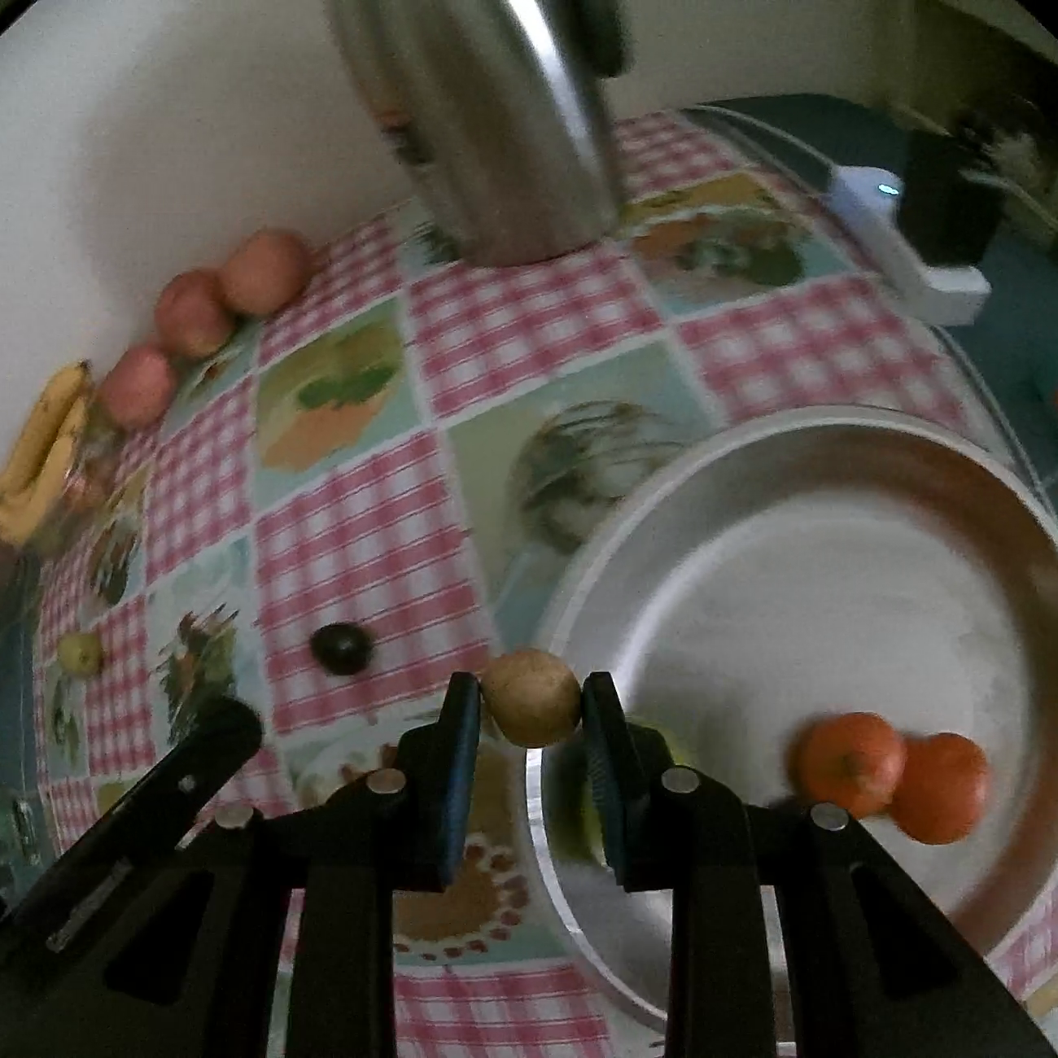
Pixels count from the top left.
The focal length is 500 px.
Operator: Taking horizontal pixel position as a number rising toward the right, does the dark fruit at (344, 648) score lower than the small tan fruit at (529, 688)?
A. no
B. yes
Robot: B
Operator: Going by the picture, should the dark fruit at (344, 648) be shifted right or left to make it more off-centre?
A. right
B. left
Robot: B
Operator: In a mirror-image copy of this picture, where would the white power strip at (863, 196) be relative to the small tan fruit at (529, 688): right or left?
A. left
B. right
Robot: A
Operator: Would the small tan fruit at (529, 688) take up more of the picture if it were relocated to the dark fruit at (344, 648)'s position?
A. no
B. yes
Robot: A
